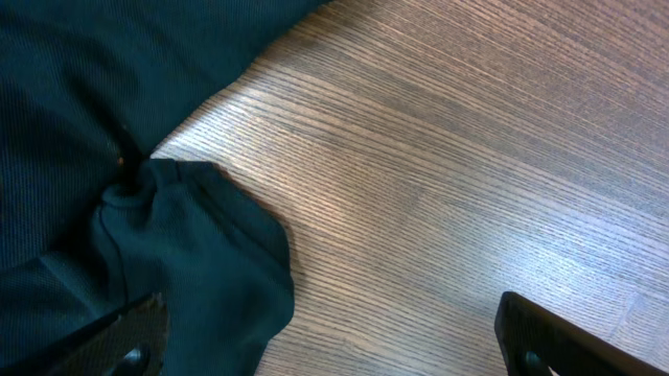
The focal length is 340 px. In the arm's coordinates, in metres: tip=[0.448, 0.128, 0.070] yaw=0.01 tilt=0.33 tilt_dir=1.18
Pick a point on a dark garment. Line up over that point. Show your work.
Dark garment: at (115, 64)
Where the gripper would land: (313, 231)
Error right in the picture ≈ -0.082 m
Error up in the picture ≈ 0.076 m
Picture right, in the arm's axes = (cos(yaw), sin(yaw)) = (cos(0.01), sin(0.01)) = (1.000, 0.010)
Picture up, in the arm's axes = (-sin(yaw), cos(yaw)) = (-0.010, 1.000)
Move = error right × picture right + error up × picture up = -0.082 × (1.000, 0.010) + 0.076 × (-0.010, 1.000) = (-0.083, 0.075) m
Goal = tip + move = (0.448, 0.128) + (-0.083, 0.075) = (0.365, 0.203) m
Length of the move = √((-0.083)² + 0.075²) = 0.112 m
Lined up before moving (within 0.02 m)? 0.112 ≥ 0.02, so no
